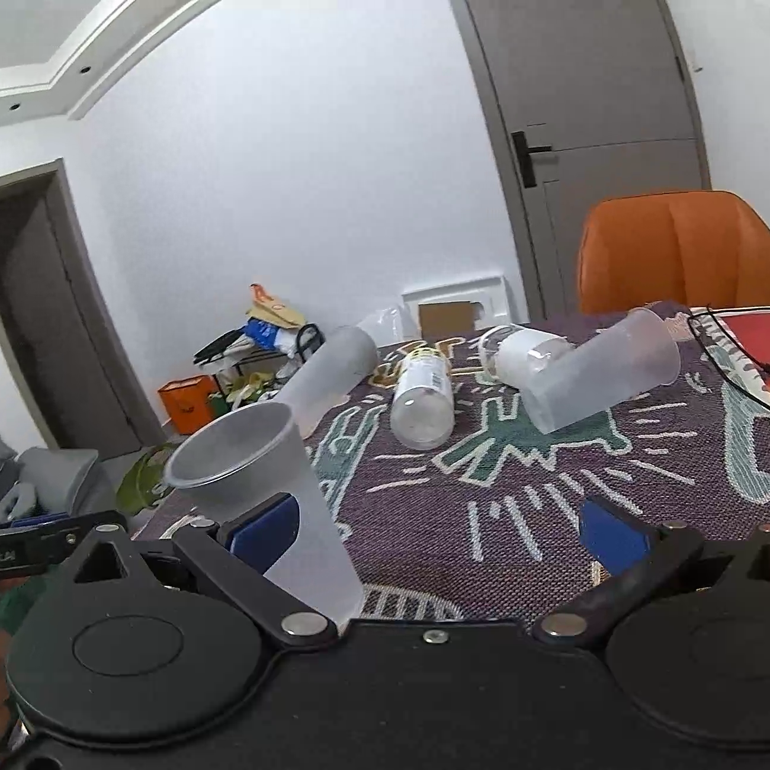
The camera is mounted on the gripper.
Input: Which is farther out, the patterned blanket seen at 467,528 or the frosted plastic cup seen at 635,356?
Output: The more distant is the frosted plastic cup.
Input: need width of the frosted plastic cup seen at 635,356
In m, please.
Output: 0.062 m, roughly.
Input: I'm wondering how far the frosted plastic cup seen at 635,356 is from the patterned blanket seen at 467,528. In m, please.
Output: I get 0.214 m.
